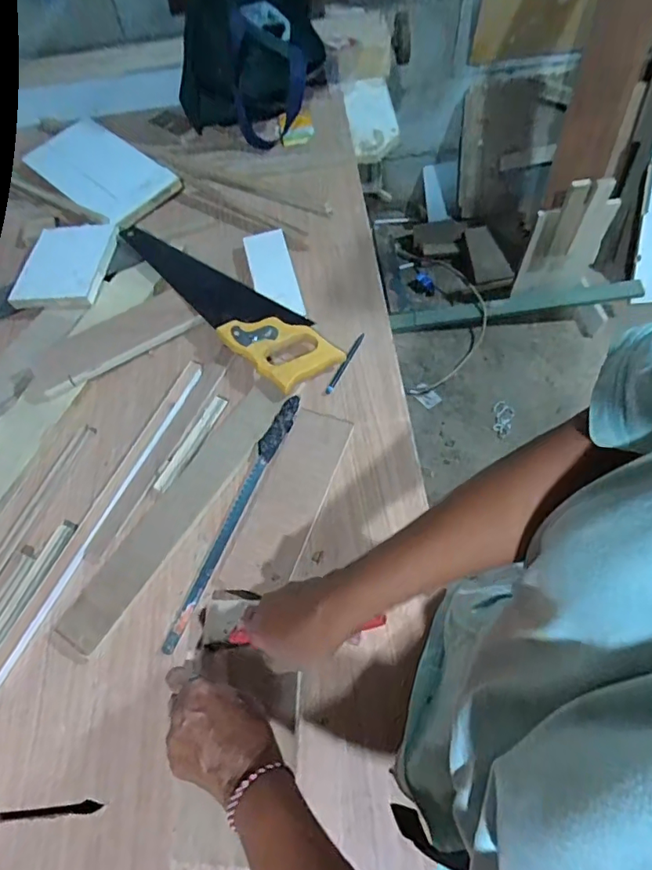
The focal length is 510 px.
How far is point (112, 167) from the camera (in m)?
0.841
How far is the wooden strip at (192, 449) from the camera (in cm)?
61.5
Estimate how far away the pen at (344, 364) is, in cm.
66.3
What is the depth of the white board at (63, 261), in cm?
75.1
